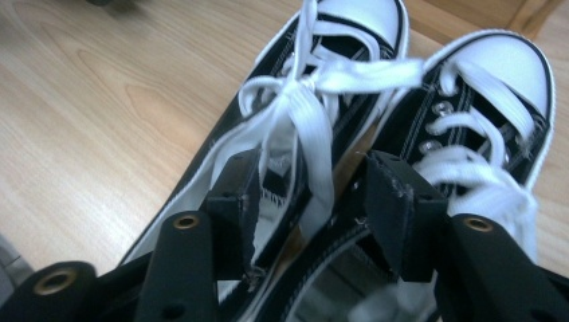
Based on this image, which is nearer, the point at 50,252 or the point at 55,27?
the point at 50,252

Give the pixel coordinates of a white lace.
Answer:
(309,126)

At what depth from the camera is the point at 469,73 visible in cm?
15.1

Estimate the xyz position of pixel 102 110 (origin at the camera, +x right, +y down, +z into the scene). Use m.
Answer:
(-0.136, -0.037, 0.217)

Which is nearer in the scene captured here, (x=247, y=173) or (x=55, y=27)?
(x=247, y=173)

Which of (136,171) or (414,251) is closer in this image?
(414,251)

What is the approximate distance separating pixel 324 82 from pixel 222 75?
11.9cm

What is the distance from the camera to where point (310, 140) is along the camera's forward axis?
0.125 meters

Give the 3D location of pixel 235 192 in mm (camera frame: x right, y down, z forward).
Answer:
(-12, 8, 74)

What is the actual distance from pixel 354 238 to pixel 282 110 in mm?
65

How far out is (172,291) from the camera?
0.049m

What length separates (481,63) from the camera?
0.533 feet

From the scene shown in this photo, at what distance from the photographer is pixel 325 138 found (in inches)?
5.00

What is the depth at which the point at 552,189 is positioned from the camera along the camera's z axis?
186 mm

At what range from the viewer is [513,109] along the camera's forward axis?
0.476 feet

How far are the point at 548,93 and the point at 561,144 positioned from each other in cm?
5.6

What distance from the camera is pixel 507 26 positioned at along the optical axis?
224 millimetres

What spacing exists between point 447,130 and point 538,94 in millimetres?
65
